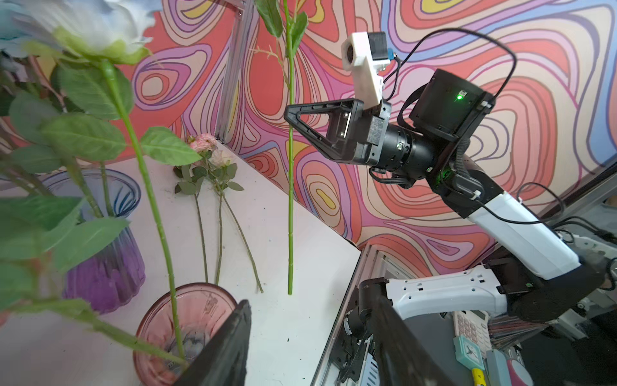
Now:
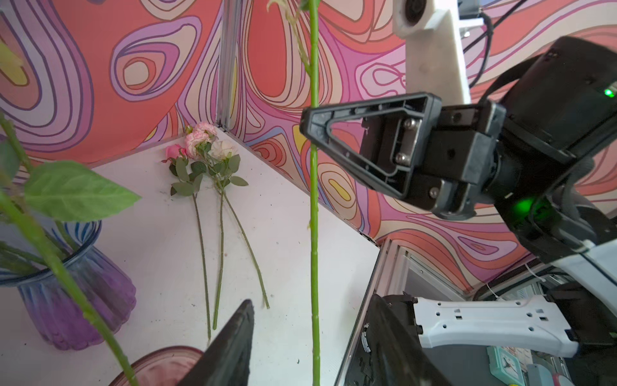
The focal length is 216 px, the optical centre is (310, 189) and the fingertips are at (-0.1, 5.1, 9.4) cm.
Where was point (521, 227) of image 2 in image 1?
[439, 189]
